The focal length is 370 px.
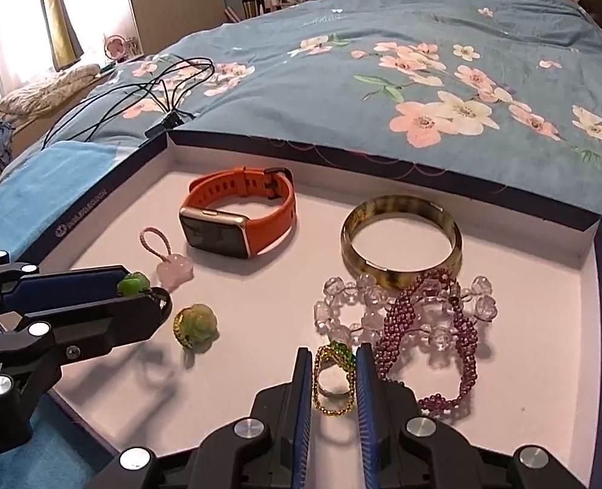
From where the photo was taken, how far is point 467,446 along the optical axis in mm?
65

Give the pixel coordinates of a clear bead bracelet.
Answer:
(347, 309)

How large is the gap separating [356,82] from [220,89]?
14.62 inches

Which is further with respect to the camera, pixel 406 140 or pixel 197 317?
pixel 406 140

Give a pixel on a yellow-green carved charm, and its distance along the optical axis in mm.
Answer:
[194, 327], 154 mm

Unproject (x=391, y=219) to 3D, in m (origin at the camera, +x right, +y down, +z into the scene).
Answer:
(0.050, -0.014, 0.200)

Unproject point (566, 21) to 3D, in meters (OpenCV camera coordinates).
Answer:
(1.056, -0.950, 1.015)

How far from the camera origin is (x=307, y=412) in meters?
0.09

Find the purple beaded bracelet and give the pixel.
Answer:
(426, 327)

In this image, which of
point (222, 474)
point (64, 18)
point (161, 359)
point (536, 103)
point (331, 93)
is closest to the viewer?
point (222, 474)

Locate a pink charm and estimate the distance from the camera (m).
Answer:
(176, 273), 0.187 m

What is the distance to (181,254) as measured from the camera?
203mm

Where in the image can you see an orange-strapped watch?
(239, 213)

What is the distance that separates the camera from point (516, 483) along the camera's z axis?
5.4 centimetres

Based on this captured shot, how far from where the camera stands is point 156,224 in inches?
8.98

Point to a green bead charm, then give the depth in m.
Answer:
[132,283], 0.144 m

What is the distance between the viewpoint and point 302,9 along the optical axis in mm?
1214

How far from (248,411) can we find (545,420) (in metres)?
0.12

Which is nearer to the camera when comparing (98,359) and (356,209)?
(98,359)

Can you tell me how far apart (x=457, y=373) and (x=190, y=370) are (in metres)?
0.11

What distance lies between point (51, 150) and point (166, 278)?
346mm

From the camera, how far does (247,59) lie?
2.782 ft

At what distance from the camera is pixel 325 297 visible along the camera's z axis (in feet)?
0.54
